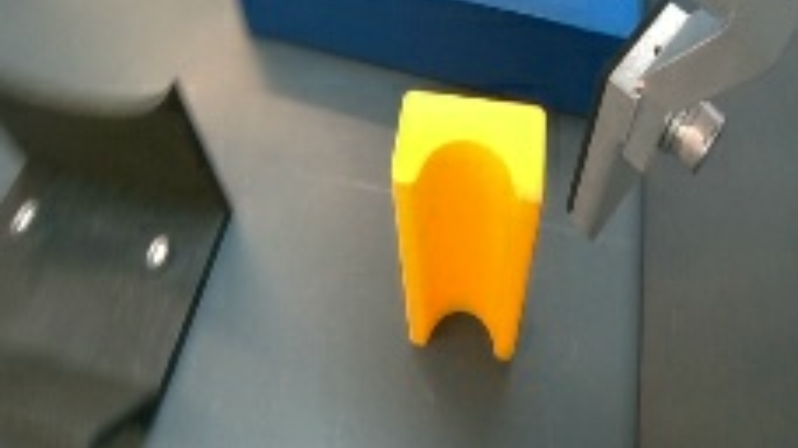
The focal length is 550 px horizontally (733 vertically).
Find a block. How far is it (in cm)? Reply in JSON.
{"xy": [467, 173], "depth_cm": 18.8}
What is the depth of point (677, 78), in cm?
9.8
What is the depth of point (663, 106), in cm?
10.3
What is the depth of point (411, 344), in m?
0.25
